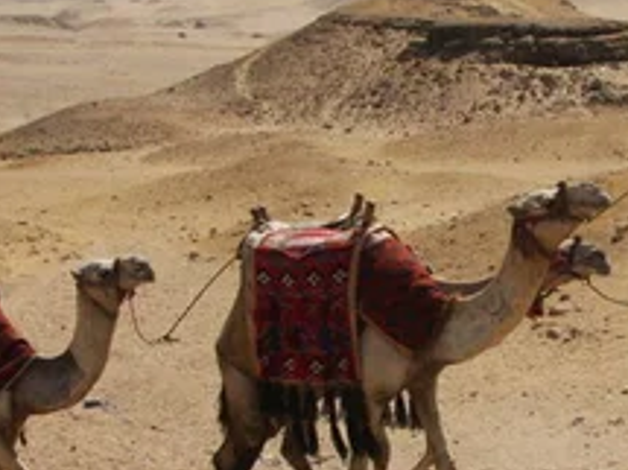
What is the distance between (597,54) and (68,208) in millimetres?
12055

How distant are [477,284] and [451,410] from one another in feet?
17.6

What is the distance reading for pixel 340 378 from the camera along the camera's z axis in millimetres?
10596

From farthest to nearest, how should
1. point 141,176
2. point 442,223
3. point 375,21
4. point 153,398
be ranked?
1. point 375,21
2. point 141,176
3. point 442,223
4. point 153,398

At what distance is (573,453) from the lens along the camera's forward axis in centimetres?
1433

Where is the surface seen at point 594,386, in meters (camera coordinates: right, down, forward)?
(2.43, 1.32, 16.21)

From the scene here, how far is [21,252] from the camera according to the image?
23993 millimetres

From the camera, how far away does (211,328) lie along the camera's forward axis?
1926 centimetres

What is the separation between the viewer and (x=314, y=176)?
91.0ft

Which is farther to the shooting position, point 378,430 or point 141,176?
point 141,176

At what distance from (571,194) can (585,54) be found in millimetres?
26769

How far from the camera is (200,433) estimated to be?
1545cm

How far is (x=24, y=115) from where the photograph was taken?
53.1 meters

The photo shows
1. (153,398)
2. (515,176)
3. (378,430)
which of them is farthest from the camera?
(515,176)

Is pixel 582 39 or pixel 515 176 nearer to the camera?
pixel 515 176

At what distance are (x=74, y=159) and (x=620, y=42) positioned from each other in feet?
35.1

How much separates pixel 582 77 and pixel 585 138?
5406mm

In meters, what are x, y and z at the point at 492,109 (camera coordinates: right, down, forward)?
(3.27, -2.32, 34.63)

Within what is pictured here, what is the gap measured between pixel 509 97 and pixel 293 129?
4.81 meters

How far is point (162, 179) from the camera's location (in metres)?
30.4

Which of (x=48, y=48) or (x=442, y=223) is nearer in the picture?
(x=442, y=223)

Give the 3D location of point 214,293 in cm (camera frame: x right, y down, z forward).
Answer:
(-108, 64, 2086)

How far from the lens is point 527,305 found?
10294mm
